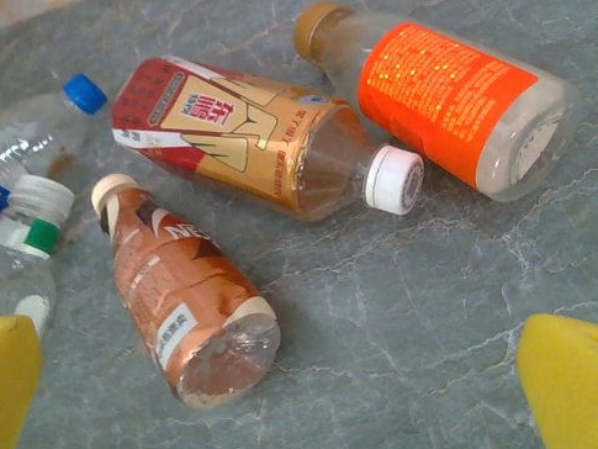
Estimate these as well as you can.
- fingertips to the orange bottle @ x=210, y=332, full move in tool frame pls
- 28 millimeters to the left, 81 millimeters down and 79 millimeters forward
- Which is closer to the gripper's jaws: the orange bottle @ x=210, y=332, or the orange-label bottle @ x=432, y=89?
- the orange bottle
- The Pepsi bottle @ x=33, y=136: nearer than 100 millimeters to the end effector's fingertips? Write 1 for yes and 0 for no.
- 0
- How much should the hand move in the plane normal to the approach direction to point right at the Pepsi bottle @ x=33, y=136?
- 175 millimeters to the left and 66 millimeters down
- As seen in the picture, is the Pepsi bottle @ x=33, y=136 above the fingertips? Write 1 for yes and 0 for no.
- 1
